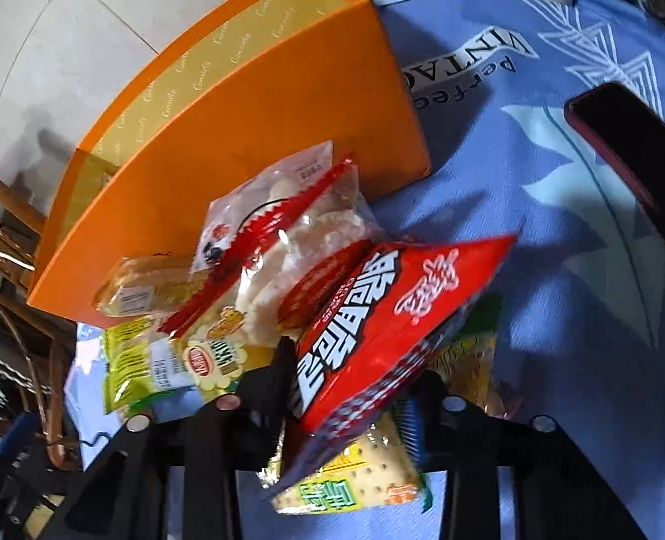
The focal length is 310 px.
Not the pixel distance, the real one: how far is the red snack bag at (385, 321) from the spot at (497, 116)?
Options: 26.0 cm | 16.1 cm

16.1 cm

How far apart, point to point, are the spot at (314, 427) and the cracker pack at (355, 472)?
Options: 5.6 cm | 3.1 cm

5.6 cm

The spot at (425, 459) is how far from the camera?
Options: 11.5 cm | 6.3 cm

6.3 cm

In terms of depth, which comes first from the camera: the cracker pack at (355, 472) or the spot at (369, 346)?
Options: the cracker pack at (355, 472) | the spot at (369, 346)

the spot at (369, 346)

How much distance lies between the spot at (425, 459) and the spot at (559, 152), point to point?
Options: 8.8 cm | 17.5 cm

17.5 cm

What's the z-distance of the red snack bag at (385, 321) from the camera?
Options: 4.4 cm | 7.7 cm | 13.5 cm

7.7 cm

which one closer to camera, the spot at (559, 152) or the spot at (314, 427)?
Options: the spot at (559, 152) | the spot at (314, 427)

the spot at (314, 427)

